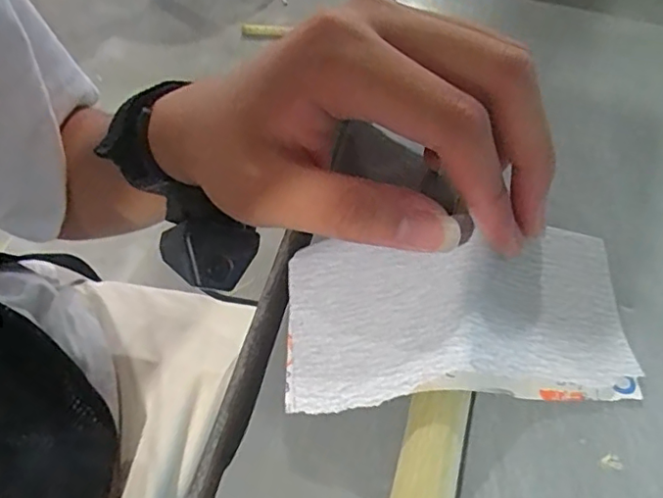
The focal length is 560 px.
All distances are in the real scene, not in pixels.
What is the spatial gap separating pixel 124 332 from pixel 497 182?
14.56 inches

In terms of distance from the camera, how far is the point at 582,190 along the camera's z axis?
0.219 meters

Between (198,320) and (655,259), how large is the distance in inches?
14.29

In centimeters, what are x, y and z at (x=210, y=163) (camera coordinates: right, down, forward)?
(-4.2, -3.0, 19.6)

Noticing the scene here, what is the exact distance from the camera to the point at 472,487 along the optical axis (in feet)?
0.526

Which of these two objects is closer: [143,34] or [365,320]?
[365,320]

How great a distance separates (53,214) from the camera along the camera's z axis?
34.9 centimetres

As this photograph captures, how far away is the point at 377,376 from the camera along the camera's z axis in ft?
0.531

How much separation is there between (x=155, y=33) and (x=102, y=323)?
1347 millimetres

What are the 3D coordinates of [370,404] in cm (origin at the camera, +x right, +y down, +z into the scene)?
(1.1, 4.4, 15.8)

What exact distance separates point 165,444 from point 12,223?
0.583 ft

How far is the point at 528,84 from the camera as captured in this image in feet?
0.525

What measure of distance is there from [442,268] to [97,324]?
0.356 m

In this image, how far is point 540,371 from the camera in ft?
0.556

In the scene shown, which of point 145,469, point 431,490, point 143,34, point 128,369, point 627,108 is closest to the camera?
point 431,490

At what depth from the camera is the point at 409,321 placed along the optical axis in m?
0.170

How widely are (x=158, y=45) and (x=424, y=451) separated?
1.634m

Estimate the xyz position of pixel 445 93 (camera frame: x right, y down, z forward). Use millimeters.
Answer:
(33, -45, 158)

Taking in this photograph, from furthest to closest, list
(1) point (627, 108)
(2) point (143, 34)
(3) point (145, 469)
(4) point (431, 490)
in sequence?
1. (2) point (143, 34)
2. (3) point (145, 469)
3. (1) point (627, 108)
4. (4) point (431, 490)

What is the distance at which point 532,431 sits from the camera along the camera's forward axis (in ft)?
0.552

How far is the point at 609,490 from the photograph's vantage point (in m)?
0.159

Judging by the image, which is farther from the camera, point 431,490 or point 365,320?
point 365,320
